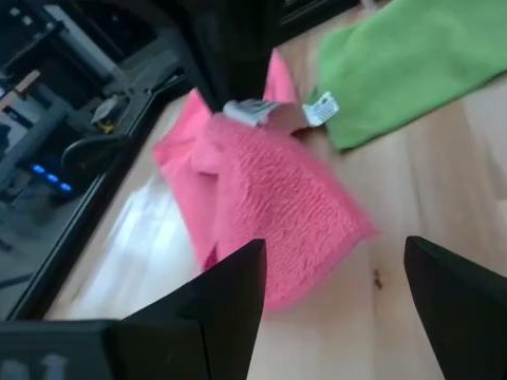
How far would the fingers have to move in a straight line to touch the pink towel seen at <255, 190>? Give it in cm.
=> 4.4 cm.
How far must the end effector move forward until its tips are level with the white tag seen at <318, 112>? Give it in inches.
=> 6.4 in.
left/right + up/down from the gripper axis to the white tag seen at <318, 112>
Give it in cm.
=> 0.1 cm to the right, then 2.5 cm up.
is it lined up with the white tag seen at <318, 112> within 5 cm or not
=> Yes.
